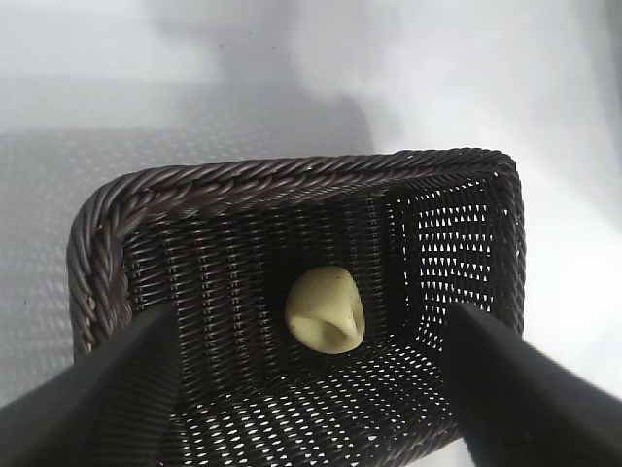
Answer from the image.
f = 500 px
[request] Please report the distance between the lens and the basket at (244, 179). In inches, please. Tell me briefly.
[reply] I'd say 9.5 inches.
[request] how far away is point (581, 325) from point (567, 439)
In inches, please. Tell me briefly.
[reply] My estimate is 22.5 inches.
